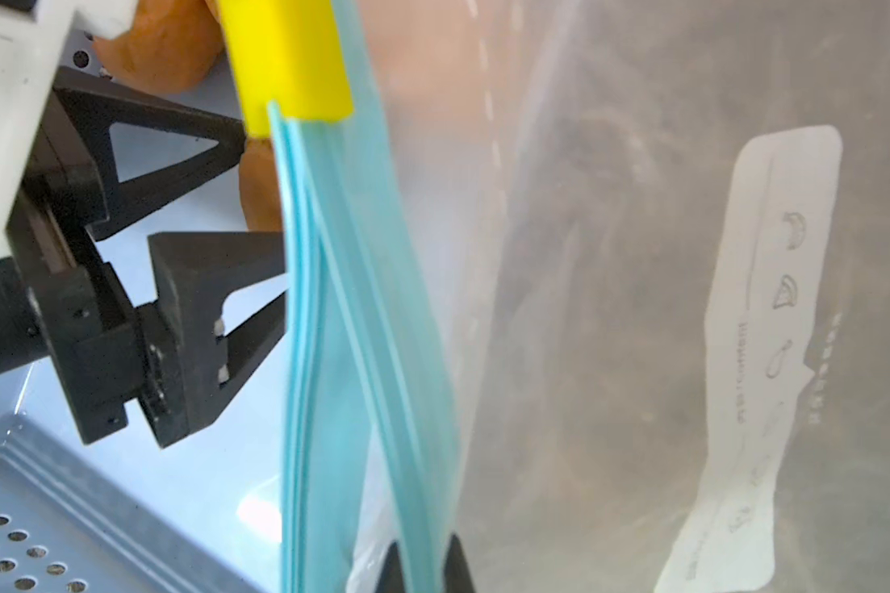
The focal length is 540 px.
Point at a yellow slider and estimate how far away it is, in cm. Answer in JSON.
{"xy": [283, 36], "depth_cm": 6.8}
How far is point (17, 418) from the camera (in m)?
0.31
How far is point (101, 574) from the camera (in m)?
0.27
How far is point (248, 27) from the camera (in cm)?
7.0
